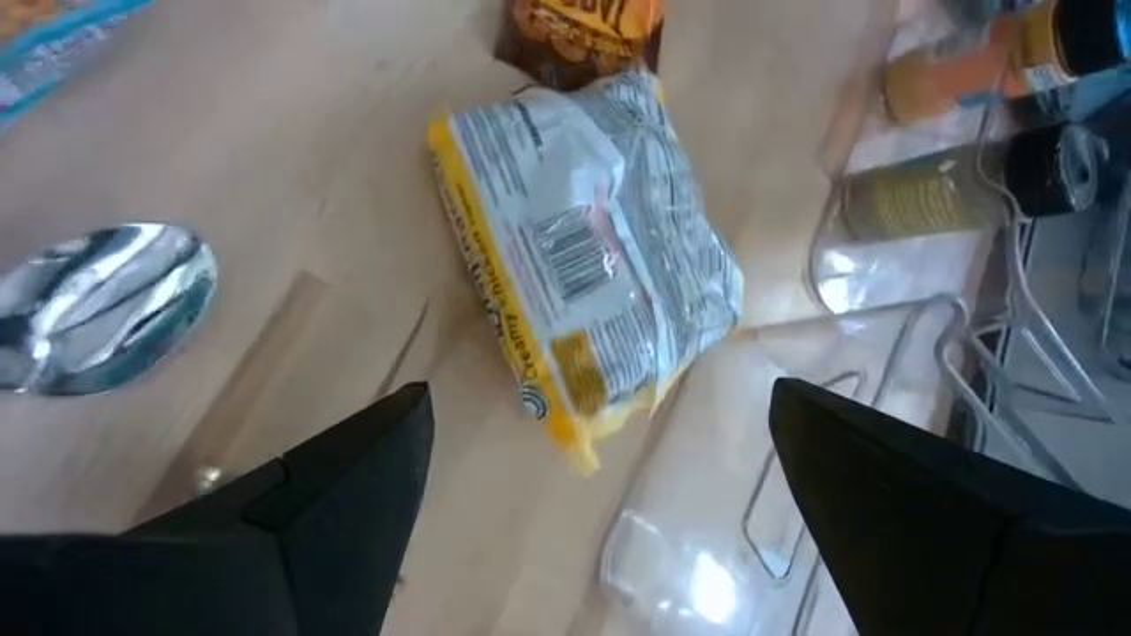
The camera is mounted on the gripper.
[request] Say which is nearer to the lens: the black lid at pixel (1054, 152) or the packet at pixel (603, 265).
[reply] Comparing the black lid at pixel (1054, 152) and the packet at pixel (603, 265), the smaller distance from the camera belongs to the packet.
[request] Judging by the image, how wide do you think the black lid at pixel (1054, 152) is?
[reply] The black lid at pixel (1054, 152) is approximately 1.6 inches in width.
